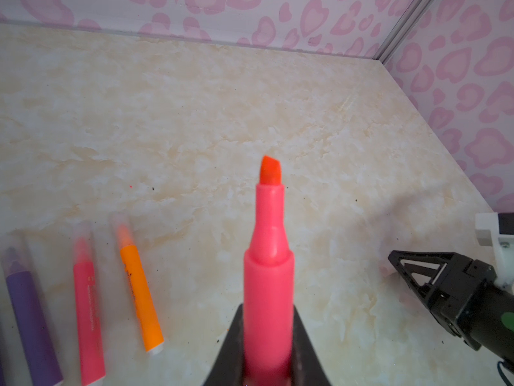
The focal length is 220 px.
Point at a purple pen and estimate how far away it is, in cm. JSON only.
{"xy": [45, 372], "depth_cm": 16.6}
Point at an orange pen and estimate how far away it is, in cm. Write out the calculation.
Position in the image: (143, 303)
Edges: (118, 212), (157, 352)
Apparent span = √((157 - 118)² + (352 - 212)²) = 145 px
True span ≈ 14.0 cm
Depth = focal length · true span / apparent span = 220 · 14.0 / 145 = 21.2 cm
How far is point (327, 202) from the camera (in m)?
0.344
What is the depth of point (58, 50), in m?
0.315
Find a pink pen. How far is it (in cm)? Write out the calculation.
Position in the image: (268, 366)
Edges: (244, 270), (293, 271)
Apparent span = √((293 - 244)² + (271 - 270)²) = 49 px
True span ≈ 1.4 cm
Depth = focal length · true span / apparent span = 220 · 1.4 / 49 = 6.3 cm
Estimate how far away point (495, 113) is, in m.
0.498
